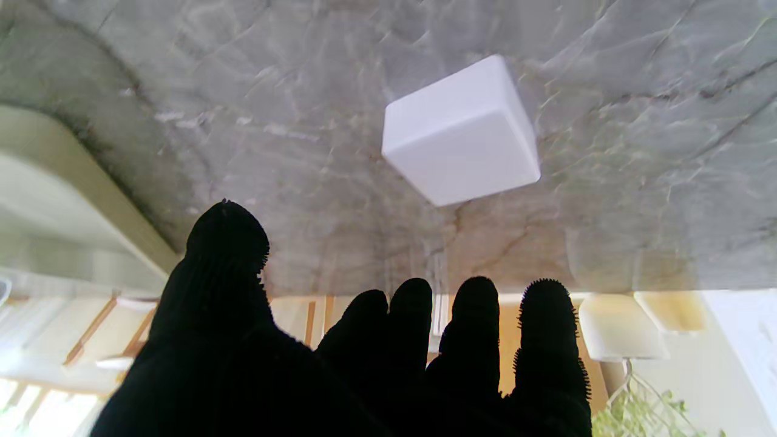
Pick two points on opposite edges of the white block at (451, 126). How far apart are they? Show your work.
Physical span ~ 6.2 cm
Edge pixels: (434, 82), (480, 197)
Apparent span = sqrt((480 - 434)**2 + (197 - 82)**2) = 124 px
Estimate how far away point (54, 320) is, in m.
0.722
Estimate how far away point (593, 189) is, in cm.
21.3
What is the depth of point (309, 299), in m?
0.526
